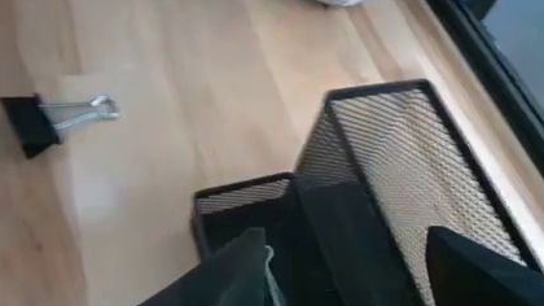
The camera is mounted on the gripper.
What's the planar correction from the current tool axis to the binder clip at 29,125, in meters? left by 0.160 m, up by 0.002 m
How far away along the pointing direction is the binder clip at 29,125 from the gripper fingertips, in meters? around 0.117 m
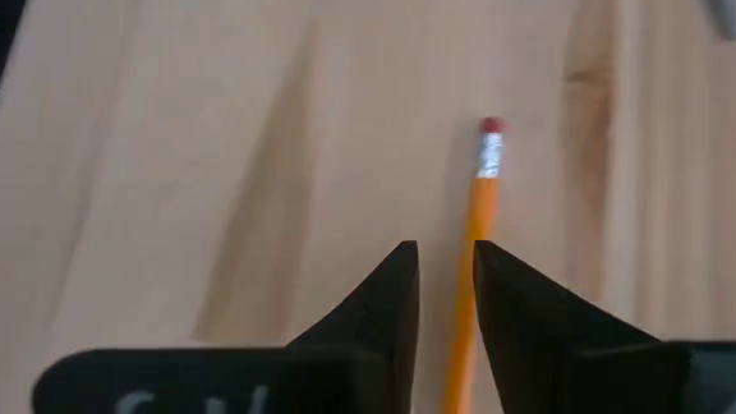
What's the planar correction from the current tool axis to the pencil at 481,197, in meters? right by 0.009 m, up by 0.012 m
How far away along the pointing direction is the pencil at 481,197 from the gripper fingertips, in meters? around 0.011 m
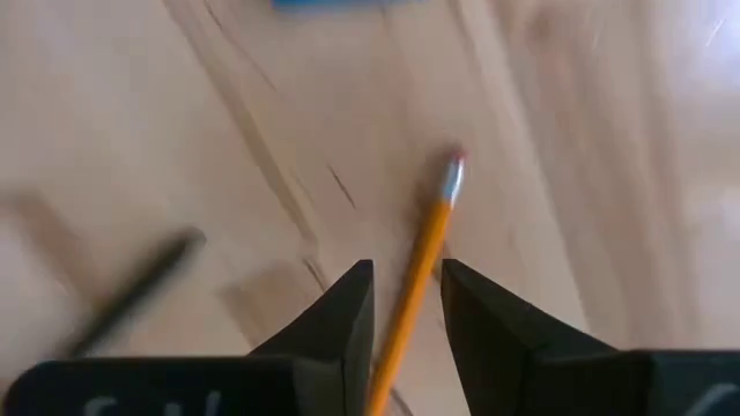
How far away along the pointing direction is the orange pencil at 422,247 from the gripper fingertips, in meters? around 0.035 m
